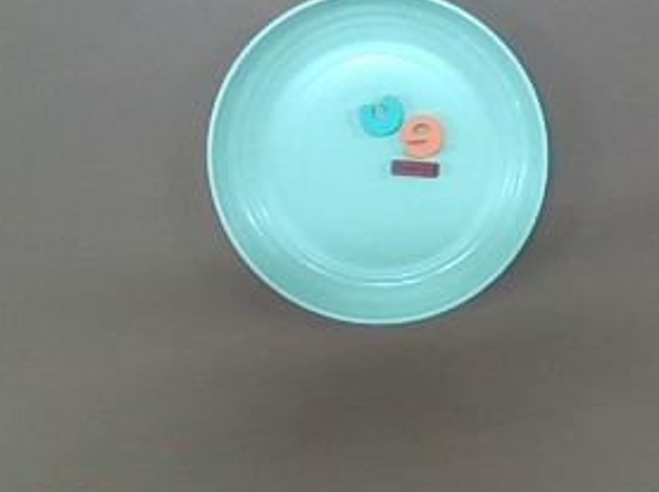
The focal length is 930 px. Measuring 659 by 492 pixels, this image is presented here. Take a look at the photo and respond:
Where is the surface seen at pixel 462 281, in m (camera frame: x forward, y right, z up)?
(0.550, 0.080, -0.021)

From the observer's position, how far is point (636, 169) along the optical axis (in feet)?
1.789

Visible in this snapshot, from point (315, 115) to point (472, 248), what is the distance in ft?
0.402

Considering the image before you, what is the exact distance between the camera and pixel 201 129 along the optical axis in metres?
0.561

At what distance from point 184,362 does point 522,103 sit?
0.863 ft

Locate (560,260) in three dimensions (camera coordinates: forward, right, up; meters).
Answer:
(0.561, 0.143, -0.009)

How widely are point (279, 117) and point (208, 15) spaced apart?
74 millimetres

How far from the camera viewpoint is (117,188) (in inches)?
22.59

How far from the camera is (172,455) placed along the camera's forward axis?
60.9 centimetres

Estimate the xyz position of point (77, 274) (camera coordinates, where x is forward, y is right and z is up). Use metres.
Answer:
(0.588, -0.153, -0.016)

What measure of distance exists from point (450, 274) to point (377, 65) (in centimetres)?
13.2

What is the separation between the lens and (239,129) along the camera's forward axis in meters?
0.542

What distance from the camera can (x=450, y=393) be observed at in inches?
23.06

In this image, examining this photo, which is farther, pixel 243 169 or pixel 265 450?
pixel 265 450

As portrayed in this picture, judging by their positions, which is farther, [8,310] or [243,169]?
[8,310]

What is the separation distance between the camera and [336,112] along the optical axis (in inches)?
21.42

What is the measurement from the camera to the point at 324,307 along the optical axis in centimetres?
55.9

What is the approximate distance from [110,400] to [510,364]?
0.825 ft

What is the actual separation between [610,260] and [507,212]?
75 millimetres

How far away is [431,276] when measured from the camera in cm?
55.6
